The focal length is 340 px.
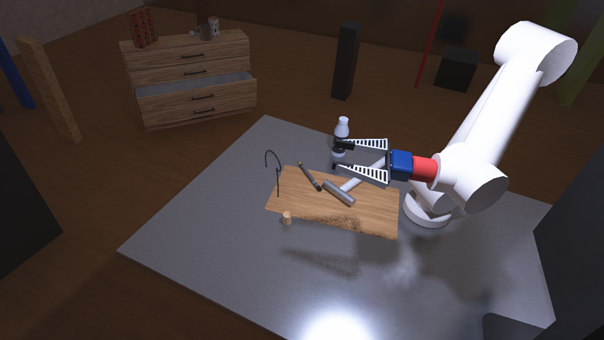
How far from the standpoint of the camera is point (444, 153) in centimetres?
68.8

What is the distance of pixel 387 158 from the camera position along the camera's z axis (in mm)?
688

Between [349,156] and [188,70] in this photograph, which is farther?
[188,70]

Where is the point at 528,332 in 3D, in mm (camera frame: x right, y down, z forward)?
(479, 345, 718)

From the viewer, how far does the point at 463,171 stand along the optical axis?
648mm

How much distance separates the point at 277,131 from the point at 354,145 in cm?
58.1

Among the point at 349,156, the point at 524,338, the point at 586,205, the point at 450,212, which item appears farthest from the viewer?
the point at 349,156

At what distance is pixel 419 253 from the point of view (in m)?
0.867

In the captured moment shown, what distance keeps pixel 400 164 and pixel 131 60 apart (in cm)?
205.0

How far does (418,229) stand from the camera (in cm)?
92.8

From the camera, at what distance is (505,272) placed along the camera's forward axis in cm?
84.0

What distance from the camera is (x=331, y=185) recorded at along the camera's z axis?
1001 mm

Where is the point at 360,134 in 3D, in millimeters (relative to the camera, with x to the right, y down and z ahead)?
(455, -276, 2642)

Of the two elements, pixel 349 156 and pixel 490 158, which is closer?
pixel 490 158

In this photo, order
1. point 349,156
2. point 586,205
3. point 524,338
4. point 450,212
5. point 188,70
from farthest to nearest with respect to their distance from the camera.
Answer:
point 188,70
point 349,156
point 450,212
point 524,338
point 586,205

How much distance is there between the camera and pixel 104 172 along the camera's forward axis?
7.012 feet

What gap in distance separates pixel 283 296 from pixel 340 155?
1.766 feet

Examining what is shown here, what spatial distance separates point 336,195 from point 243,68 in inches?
71.73

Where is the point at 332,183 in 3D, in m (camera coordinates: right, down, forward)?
(0.092, 0.039, 1.011)

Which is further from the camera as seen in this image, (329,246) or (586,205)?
(329,246)

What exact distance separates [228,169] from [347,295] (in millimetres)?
530

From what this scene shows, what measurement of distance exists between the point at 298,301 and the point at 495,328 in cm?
42.3

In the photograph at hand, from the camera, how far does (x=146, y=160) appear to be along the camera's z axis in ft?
7.368
